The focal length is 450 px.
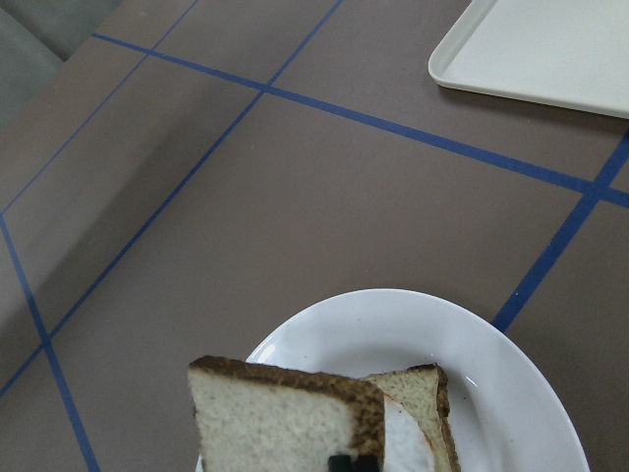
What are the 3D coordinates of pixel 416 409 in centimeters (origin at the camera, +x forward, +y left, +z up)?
(23.5, -5.3, -9.1)

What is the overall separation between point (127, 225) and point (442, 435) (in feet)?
1.589

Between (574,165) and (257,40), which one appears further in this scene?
(257,40)

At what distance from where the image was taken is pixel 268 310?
0.392 metres

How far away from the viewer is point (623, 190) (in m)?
0.291

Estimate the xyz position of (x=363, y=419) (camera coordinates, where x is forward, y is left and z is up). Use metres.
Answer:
(0.131, -0.014, -0.053)

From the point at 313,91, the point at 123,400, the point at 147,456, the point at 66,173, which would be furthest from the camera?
the point at 66,173

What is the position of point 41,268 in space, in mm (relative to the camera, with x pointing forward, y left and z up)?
(647, 390, -49)

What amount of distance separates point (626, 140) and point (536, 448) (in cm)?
21.7

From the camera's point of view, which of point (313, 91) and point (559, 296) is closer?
point (559, 296)

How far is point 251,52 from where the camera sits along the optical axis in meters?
0.657

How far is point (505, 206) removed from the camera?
1.077ft

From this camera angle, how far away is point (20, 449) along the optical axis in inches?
18.38

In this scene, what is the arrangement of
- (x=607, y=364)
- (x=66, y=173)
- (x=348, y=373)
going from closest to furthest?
(x=607, y=364) < (x=348, y=373) < (x=66, y=173)

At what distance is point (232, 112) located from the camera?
0.598 meters

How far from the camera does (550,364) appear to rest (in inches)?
10.30

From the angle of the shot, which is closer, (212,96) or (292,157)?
(292,157)

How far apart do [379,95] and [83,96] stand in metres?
0.752

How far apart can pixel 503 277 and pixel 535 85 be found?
0.561 feet

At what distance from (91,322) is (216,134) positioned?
0.272 meters

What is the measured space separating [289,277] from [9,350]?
42.6cm

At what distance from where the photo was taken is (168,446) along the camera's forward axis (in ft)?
1.215

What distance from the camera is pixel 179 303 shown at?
0.456 metres
